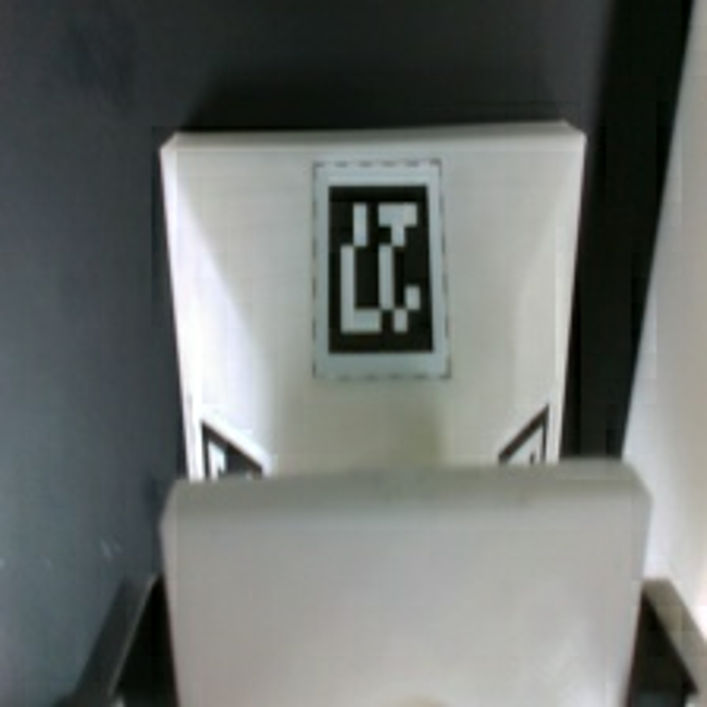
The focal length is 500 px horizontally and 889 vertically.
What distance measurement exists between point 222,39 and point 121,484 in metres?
0.067

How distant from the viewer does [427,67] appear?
107 millimetres

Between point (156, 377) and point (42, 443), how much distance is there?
0.098ft

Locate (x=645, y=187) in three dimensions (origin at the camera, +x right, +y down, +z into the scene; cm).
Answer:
(6.6, -2.1, 11.5)

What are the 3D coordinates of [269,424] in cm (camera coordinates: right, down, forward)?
(-2.0, 0.9, 10.9)

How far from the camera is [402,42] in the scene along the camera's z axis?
106 mm

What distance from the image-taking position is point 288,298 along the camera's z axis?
4.24 inches

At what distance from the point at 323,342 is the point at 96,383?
0.056 metres

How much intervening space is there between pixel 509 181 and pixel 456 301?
19mm

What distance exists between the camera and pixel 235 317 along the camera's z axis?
0.108 meters

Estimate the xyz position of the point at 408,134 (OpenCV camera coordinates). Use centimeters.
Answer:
(1.1, -2.6, 10.9)

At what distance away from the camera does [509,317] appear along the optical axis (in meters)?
0.112

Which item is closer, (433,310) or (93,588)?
(433,310)

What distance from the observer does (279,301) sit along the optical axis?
0.353 ft

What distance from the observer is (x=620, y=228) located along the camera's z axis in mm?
117

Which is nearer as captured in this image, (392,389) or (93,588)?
(392,389)

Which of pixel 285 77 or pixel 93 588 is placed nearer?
pixel 285 77

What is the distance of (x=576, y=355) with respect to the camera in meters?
0.123

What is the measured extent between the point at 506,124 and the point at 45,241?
10.3 centimetres

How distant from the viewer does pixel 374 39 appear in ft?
0.347
